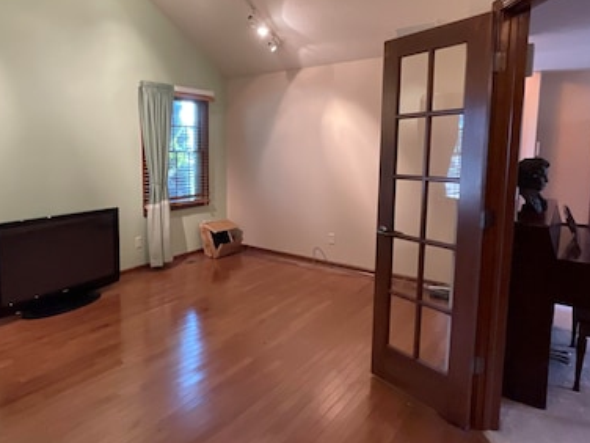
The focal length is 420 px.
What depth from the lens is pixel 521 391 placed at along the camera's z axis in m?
2.73

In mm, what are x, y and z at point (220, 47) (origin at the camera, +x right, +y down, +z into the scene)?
(-953, -2170, 5030)

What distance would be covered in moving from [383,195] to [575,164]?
4.20 meters

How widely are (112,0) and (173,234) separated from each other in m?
2.76

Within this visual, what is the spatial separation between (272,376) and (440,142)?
2.26 m

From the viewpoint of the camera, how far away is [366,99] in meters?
4.73

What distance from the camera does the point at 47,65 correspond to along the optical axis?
11.4ft

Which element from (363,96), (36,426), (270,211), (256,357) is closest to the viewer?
(36,426)

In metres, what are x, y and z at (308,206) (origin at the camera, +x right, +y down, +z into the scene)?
(0.11, -0.21, 5.35)

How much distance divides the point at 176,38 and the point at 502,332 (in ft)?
14.5

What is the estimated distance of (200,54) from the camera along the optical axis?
520cm

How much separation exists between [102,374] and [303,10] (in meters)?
3.64

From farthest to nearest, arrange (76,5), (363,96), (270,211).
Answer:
1. (270,211)
2. (363,96)
3. (76,5)

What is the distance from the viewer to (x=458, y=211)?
2317 mm

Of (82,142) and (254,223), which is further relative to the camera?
(254,223)

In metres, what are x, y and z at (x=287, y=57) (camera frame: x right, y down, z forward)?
(-0.12, -1.97, 4.97)

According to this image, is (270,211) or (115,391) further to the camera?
(270,211)

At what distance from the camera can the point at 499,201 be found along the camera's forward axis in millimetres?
2209

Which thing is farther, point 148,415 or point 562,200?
point 562,200

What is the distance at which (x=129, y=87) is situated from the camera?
4284mm

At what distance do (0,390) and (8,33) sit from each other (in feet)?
9.28

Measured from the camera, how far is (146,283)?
4310 mm

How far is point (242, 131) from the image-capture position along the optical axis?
5.72m
